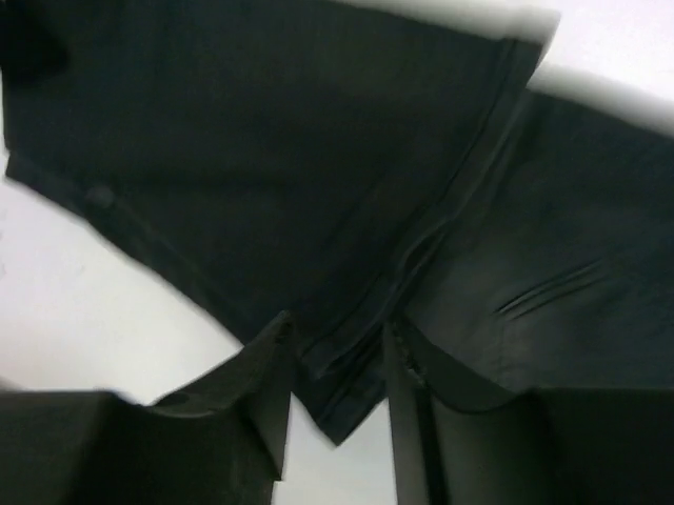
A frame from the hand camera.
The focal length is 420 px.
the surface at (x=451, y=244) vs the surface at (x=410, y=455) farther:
The surface at (x=451, y=244).
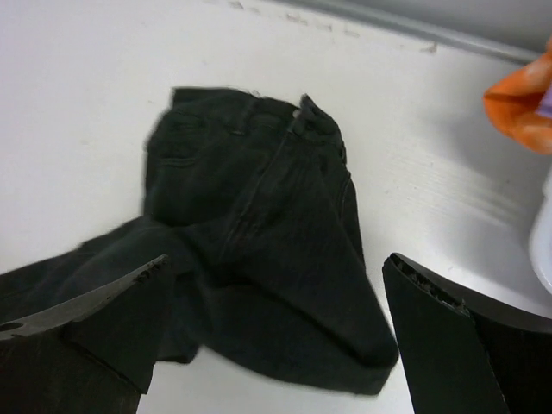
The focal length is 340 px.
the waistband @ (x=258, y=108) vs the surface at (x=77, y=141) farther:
The surface at (x=77, y=141).
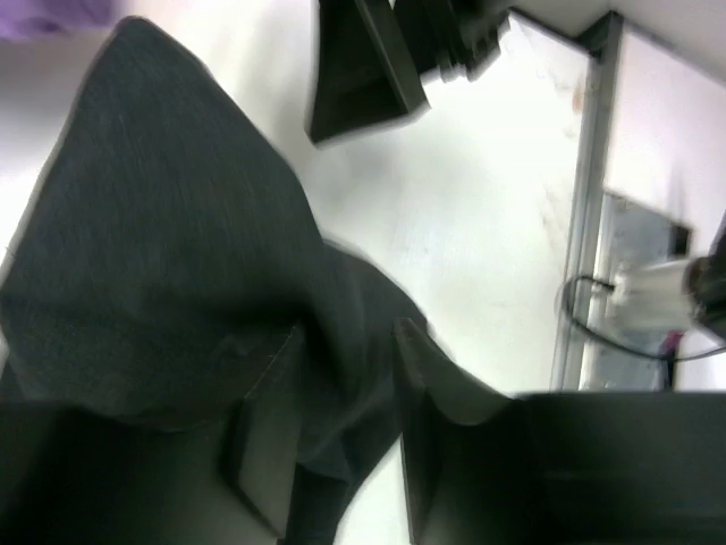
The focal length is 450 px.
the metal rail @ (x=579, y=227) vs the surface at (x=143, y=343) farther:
The metal rail @ (x=579, y=227).
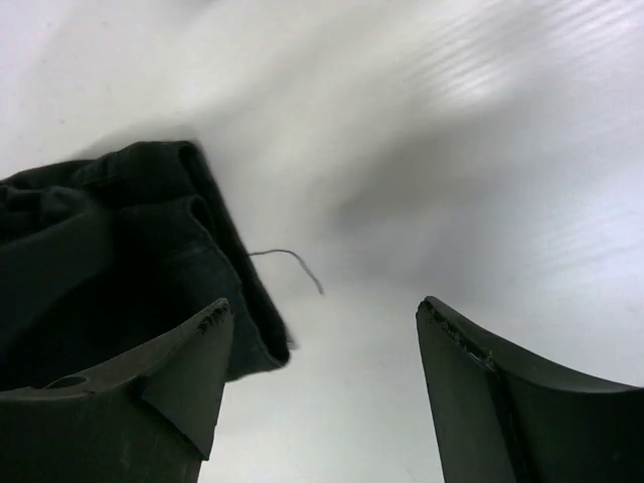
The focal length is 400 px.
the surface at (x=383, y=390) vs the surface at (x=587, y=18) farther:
The surface at (x=383, y=390).
